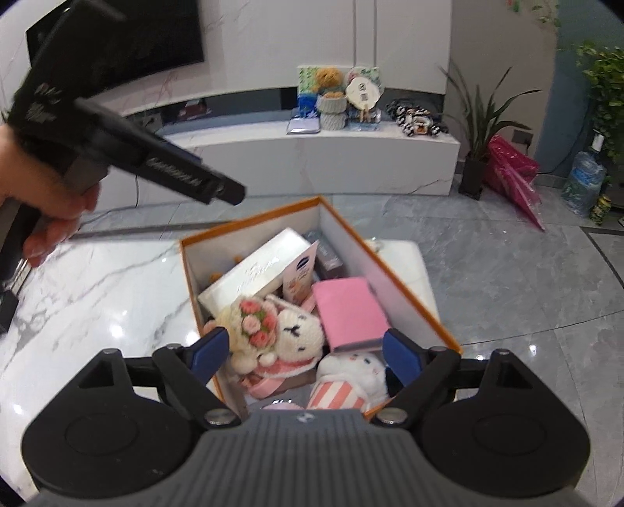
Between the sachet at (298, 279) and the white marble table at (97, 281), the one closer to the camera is the sachet.
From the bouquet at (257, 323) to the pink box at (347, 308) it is 109 mm.
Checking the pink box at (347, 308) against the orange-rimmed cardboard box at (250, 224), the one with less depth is the pink box.
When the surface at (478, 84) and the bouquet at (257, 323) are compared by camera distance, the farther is the surface at (478, 84).
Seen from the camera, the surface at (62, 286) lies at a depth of 465 mm.
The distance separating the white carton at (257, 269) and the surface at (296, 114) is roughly 1295 mm.
